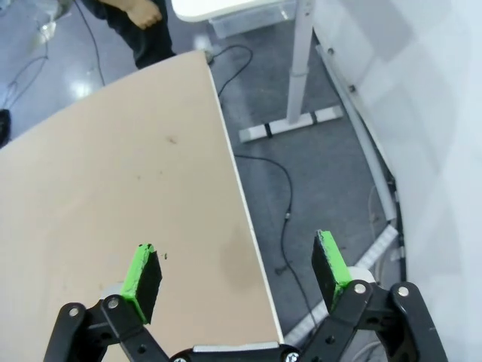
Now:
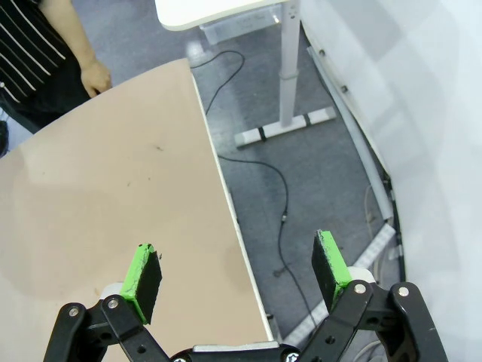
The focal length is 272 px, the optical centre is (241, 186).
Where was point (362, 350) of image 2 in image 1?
[361, 350]
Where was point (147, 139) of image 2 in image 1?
[159, 132]
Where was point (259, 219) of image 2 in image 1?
[263, 215]
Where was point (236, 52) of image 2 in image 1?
[245, 47]
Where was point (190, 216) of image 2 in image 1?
[203, 213]
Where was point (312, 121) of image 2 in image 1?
[318, 119]
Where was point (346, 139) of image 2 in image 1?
[352, 139]
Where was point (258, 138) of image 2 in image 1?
[264, 134]
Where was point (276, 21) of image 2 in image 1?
[285, 18]
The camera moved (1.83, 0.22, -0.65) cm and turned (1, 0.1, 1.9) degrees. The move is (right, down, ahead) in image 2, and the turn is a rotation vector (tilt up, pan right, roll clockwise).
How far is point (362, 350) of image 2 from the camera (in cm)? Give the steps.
Same point in image 1: (361, 350)
Lens distortion: too large to triangulate
Depth by eye ≈ 111.3 cm
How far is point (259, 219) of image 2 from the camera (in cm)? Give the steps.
Same point in image 1: (263, 215)
Lens distortion: small
Without the rotation = (263, 215) rotated by (-1, -0.1, -1.9) degrees = (264, 219)
Shift in x = 264 − 259 = 5 px, too small to triangulate
Depth by eye ≈ 128.2 cm
